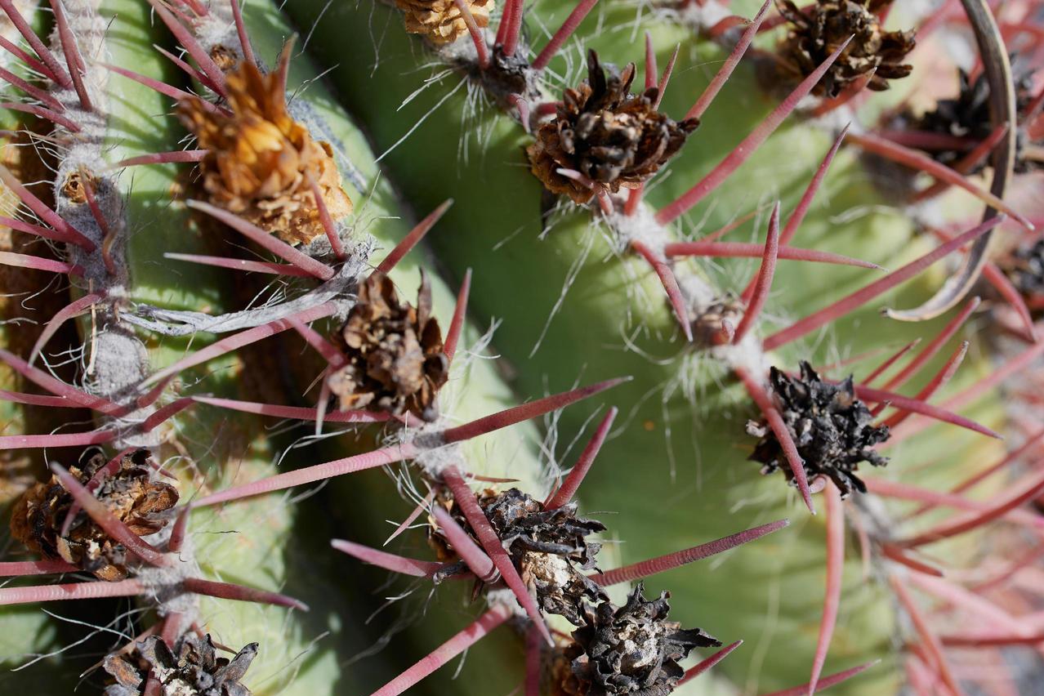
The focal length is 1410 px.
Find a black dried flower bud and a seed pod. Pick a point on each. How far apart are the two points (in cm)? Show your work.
Black dried flower bud: pixel (605, 135), depth ≈ 21.9 cm
Seed pod: pixel (263, 158), depth ≈ 20.1 cm
Offset in the image plane ≈ 4.9 cm
Depth offset = 21.9 - 20.1 = 1.8 cm
Distance = √(offset in the image plane² + depth offset²) = √(4.9² + 1.8²) = 5.2 cm
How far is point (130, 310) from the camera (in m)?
0.228
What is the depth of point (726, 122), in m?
0.264
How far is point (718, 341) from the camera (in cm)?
25.3
